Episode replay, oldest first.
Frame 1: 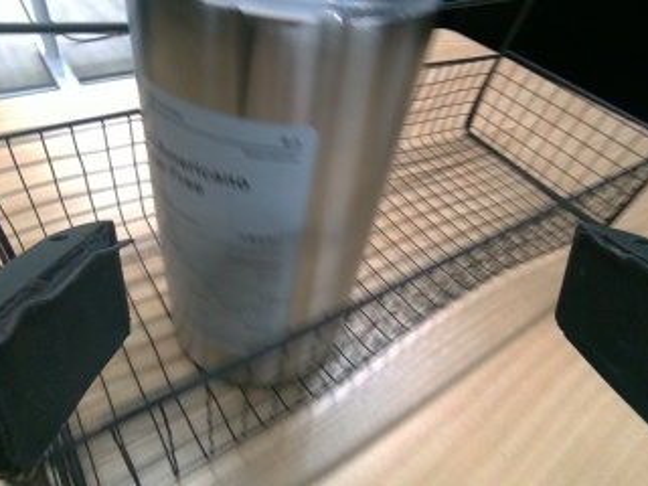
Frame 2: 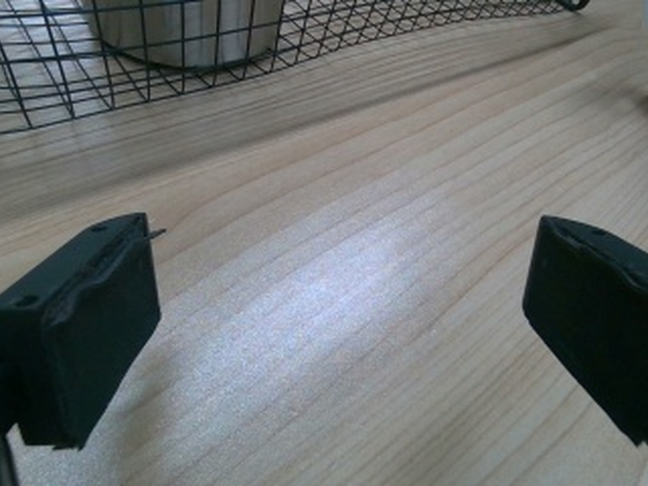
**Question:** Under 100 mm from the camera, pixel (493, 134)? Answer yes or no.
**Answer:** No

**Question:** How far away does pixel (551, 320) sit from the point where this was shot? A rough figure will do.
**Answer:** 93 mm

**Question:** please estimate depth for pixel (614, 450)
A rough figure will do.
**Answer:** 124 mm

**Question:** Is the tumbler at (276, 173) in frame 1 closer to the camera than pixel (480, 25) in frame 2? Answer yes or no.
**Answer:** Yes

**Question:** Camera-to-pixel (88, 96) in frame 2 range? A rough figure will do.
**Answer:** 165 mm

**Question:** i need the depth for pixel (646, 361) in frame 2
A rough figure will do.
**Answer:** 68 mm

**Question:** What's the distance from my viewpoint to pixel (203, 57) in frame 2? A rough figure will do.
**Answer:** 176 mm

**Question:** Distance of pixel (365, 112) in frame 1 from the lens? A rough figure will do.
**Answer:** 113 mm

